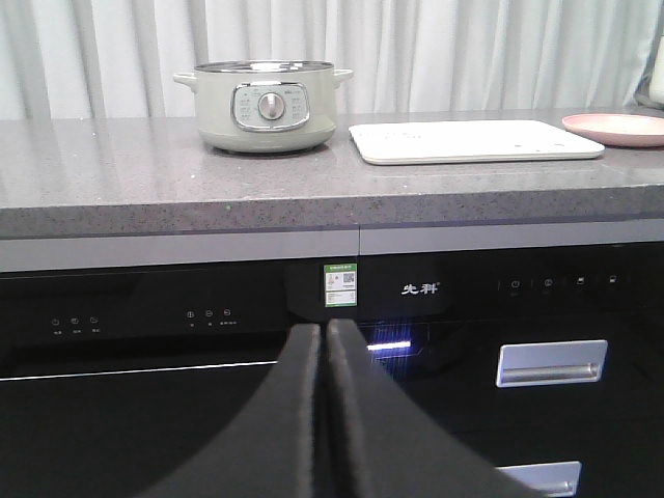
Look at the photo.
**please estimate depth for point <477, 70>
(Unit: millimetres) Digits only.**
1236

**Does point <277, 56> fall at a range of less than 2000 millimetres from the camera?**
Yes

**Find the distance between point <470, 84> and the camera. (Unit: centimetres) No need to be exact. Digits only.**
125

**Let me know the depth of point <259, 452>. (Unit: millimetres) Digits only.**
68

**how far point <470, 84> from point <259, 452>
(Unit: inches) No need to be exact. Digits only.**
51

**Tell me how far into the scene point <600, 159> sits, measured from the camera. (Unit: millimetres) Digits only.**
787

